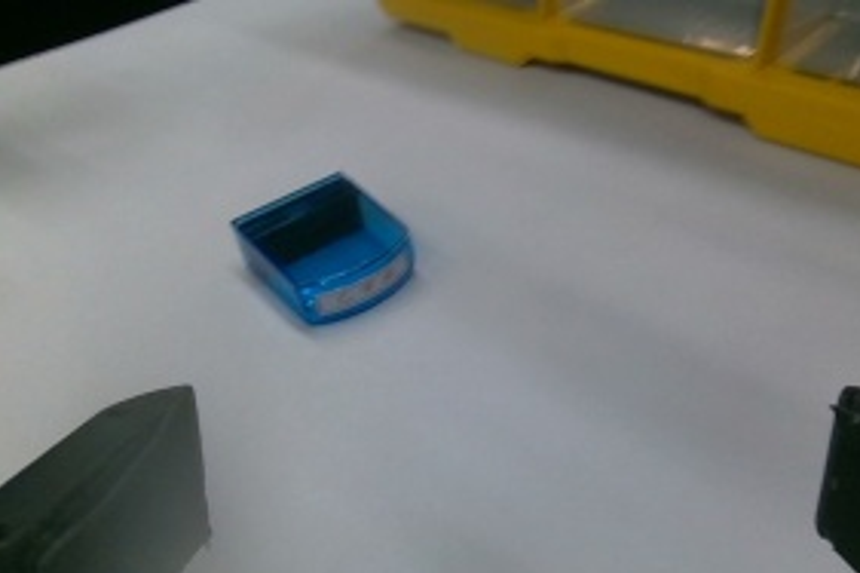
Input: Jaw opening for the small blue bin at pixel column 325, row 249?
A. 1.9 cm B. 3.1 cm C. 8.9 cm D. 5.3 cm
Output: D
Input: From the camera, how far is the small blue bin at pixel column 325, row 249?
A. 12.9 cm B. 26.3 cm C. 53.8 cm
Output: B
